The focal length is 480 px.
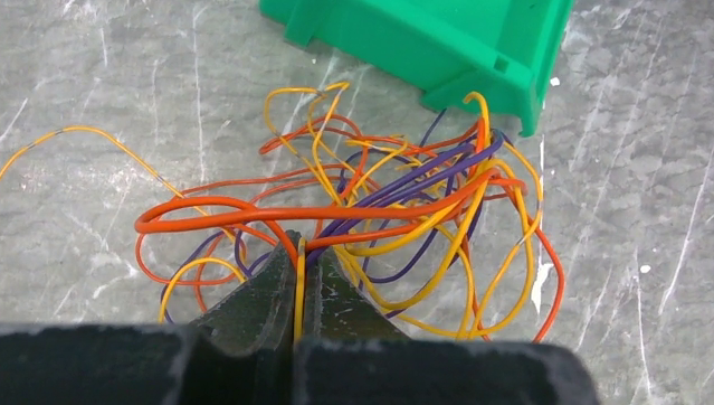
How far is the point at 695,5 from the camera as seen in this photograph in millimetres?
367

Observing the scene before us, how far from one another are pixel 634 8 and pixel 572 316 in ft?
0.728

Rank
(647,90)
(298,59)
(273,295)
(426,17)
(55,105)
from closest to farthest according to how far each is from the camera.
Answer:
(273,295) < (426,17) < (55,105) < (298,59) < (647,90)

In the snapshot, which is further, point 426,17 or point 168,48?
point 168,48

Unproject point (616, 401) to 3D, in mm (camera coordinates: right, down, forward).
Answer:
(170, 130, 329)

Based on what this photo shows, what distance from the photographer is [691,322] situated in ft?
1.149

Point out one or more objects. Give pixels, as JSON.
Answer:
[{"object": "yellow cable", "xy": [300, 279]}]

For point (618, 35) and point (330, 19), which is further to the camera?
point (618, 35)

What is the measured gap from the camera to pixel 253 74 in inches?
10.50

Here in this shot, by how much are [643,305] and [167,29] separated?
1.150ft

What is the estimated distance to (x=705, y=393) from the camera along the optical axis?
1.152ft

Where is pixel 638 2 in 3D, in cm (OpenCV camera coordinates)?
(20.2, -14.4, 35.1)

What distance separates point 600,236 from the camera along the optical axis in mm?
331

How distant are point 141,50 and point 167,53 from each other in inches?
0.52

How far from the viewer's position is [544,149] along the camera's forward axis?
0.321 m

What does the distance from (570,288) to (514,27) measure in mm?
170

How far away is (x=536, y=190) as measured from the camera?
315mm

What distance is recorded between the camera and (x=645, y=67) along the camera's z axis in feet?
1.146
